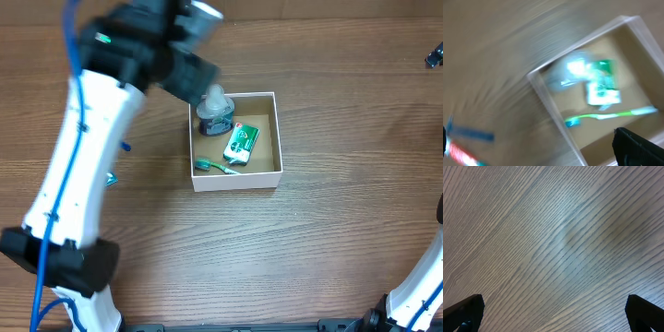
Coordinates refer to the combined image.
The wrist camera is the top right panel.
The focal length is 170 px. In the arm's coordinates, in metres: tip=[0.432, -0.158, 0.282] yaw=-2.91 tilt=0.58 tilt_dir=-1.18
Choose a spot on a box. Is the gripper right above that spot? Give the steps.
Box: at (543, 91)
Going straight down, the gripper lands at: (544, 102)
Error right in the image: about -0.002 m
Error up in the image: about 0.025 m
Image right, in the arm's axes = (cos(yaw), sin(yaw)) = (cos(-2.91), sin(-2.91)) = (-0.973, -0.230)
Image up, in the arm's axes = (-sin(yaw), cos(yaw)) = (0.230, -0.973)
Move = error right * image right + error up * image up = -0.002 * (-0.973, -0.230) + 0.025 * (0.230, -0.973) = (0.008, -0.024) m
Goal = tip + move = (0.432, -0.158) + (0.008, -0.024) = (0.440, -0.182) m
Distance to move = sqrt(0.008^2 + (-0.024)^2) = 0.025 m
Lined up (within 0.02 m)? 0.025 >= 0.02, so no
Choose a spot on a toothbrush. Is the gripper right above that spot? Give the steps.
Toothbrush: at (609, 115)
Going straight down, the gripper lands at: (544, 102)
Error right in the image: about 0.140 m
Error up in the image: about -0.026 m
Image right, in the arm's axes = (cos(yaw), sin(yaw)) = (cos(-2.91), sin(-2.91)) = (-0.973, -0.230)
Image up, in the arm's axes = (-sin(yaw), cos(yaw)) = (0.230, -0.973)
Move = error right * image right + error up * image up = 0.140 * (-0.973, -0.230) + (-0.026) * (0.230, -0.973) = (-0.142, -0.007) m
Goal = tip + move = (0.432, -0.158) + (-0.142, -0.007) = (0.290, -0.165) m
Distance to move = sqrt((-0.142)^2 + (-0.007)^2) = 0.142 m
Lined up (within 0.02 m)? 0.142 >= 0.02, so no
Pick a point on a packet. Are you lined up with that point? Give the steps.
Packet: at (601, 83)
Going straight down, the gripper lands at: (544, 102)
Error right in the image: about 0.122 m
Error up in the image: about 0.043 m
Image right, in the arm's axes = (cos(yaw), sin(yaw)) = (cos(-2.91), sin(-2.91)) = (-0.973, -0.230)
Image up, in the arm's axes = (-sin(yaw), cos(yaw)) = (0.230, -0.973)
Move = error right * image right + error up * image up = 0.122 * (-0.973, -0.230) + 0.043 * (0.230, -0.973) = (-0.109, -0.070) m
Goal = tip + move = (0.432, -0.158) + (-0.109, -0.070) = (0.323, -0.228) m
Distance to move = sqrt((-0.109)^2 + (-0.070)^2) = 0.130 m
Lined up (within 0.02 m)? 0.130 >= 0.02, so no
